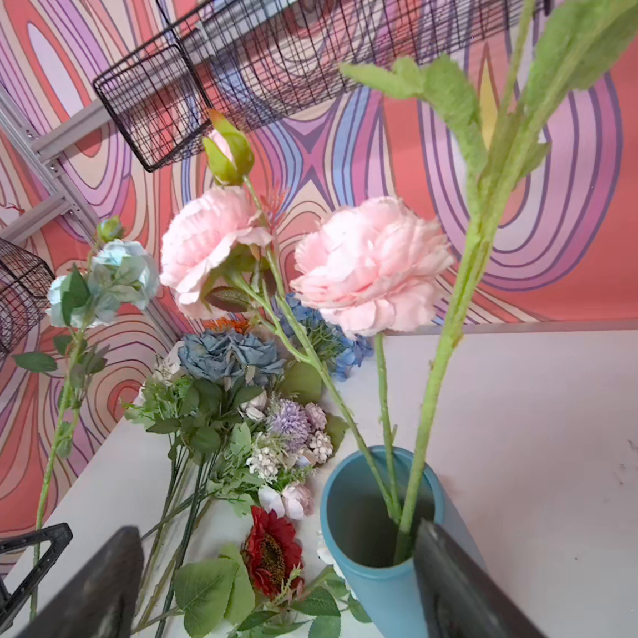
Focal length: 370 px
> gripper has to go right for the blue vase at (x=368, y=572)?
Yes
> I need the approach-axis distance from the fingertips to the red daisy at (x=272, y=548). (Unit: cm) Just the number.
20.4
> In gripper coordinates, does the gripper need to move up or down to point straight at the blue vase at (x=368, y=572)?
down
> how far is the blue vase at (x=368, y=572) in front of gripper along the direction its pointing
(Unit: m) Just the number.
0.063
